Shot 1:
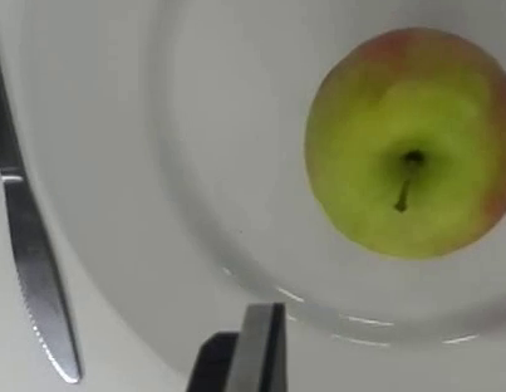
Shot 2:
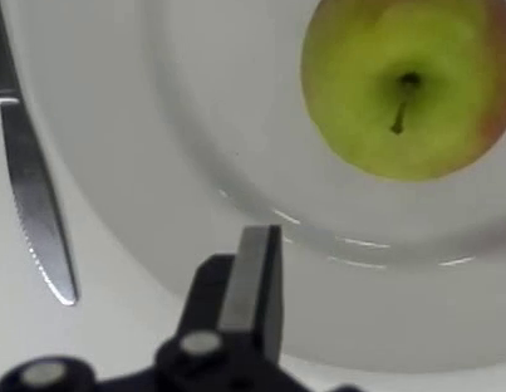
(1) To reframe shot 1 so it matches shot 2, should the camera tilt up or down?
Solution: down
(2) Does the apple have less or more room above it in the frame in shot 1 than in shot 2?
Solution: more
